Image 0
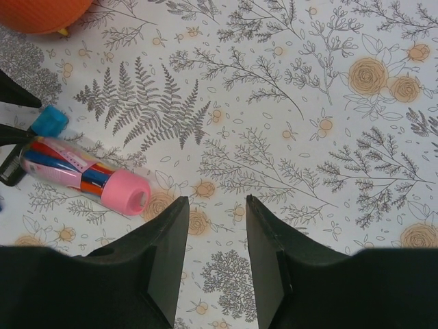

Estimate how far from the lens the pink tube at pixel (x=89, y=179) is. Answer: 26.8 centimetres from the camera.
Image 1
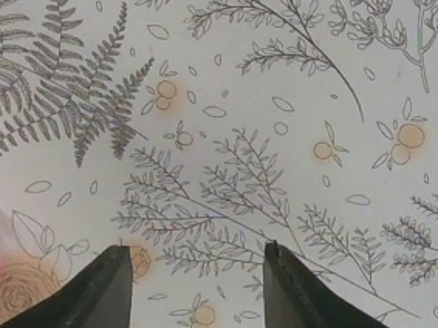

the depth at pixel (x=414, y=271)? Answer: Roughly 29.6 centimetres from the viewpoint.
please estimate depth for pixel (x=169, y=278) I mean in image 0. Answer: Estimated at 9.2 centimetres.
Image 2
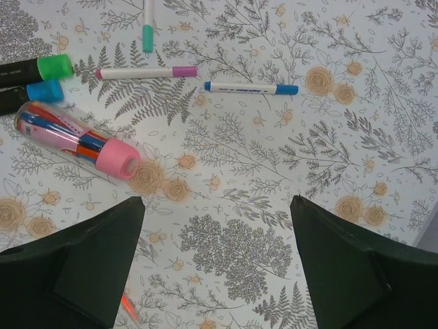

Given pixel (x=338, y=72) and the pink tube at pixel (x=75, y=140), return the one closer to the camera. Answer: The pink tube at pixel (x=75, y=140).
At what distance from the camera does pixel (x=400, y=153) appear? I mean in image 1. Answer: Depth: 29.2 centimetres.
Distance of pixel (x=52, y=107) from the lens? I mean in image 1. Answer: About 28.4 centimetres.
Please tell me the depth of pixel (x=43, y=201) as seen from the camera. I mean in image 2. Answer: Looks like 32.9 centimetres.
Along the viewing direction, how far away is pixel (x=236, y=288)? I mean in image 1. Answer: Roughly 29.3 centimetres.
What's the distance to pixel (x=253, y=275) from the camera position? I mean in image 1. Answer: About 29.3 centimetres.
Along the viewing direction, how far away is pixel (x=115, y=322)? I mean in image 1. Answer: The depth is 12.1 centimetres.
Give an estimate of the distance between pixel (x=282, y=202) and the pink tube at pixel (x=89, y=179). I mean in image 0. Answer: The distance is about 20.2 centimetres.
